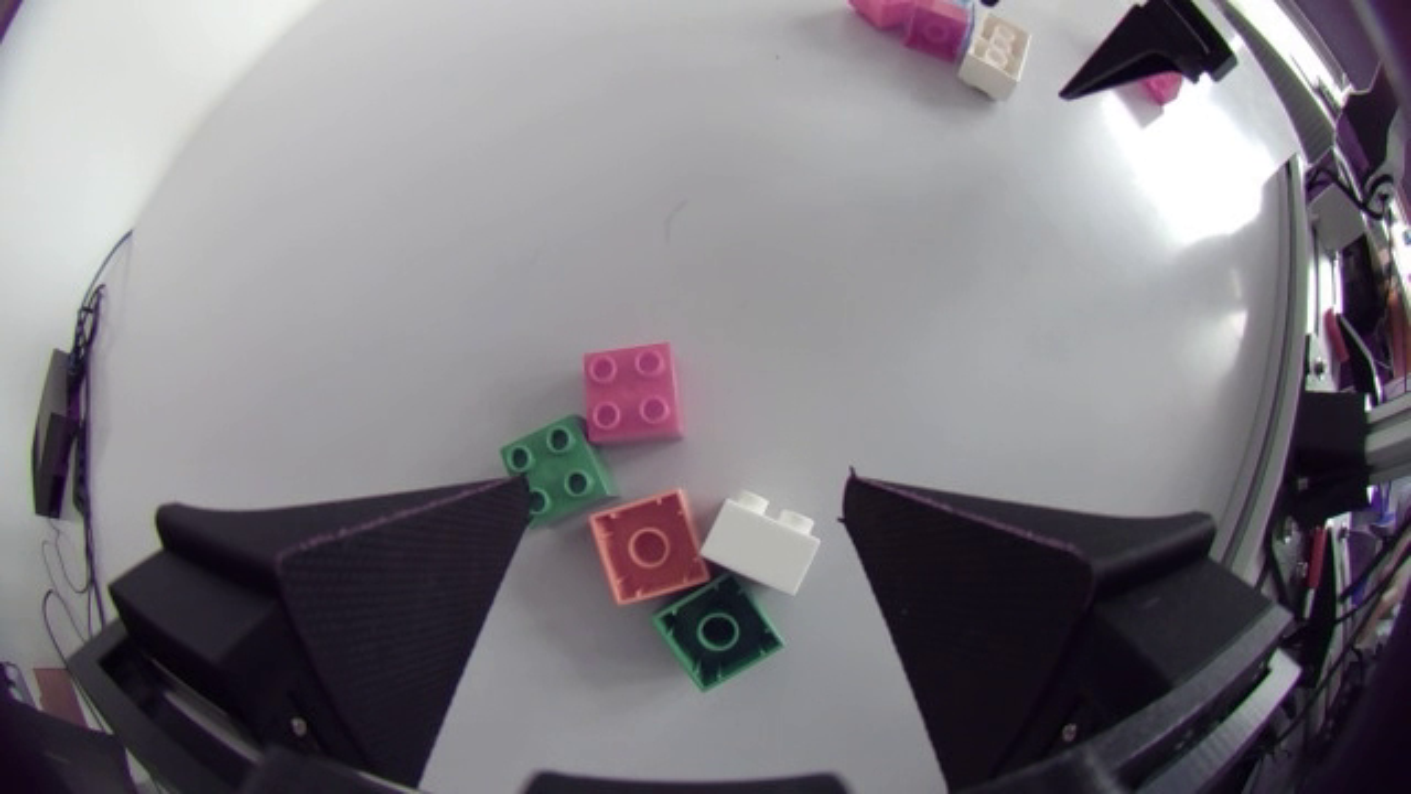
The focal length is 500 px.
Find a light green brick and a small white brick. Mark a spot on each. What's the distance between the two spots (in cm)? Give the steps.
Light green brick: at (558, 468), depth: about 16.2 cm
Small white brick: at (763, 541), depth: about 13.9 cm
Offset across the image: about 6.8 cm
Depth offset = 16.2 - 13.9 = 2.3 cm
Total distance = sqrt(offset across the image^2 + depth offset^2) = sqrt(6.8^2 + 2.3^2) = 7.2 cm
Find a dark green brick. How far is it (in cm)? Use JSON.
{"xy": [715, 631], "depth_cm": 14.4}
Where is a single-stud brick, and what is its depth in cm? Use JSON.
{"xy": [647, 548], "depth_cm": 15.4}
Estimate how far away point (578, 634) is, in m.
0.17
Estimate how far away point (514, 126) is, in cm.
23.3
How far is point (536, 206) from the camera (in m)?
0.22
